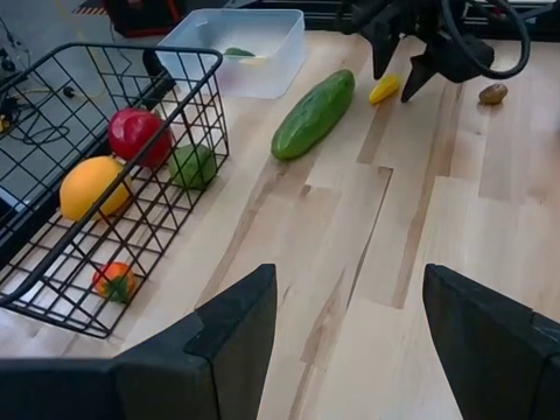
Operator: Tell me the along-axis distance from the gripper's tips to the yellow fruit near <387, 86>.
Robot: Around 16.1 inches.
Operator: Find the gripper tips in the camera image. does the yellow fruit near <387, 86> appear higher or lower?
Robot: Higher.
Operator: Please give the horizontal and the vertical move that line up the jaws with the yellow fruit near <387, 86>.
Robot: Right: 3.1 inches, up: 1.7 inches.
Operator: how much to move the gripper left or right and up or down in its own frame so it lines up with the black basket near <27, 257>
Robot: Left: 12.6 inches, down: 4.9 inches.
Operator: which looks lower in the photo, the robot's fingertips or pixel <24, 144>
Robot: The robot's fingertips.
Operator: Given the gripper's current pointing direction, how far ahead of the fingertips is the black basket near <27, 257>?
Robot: Around 10.3 inches.
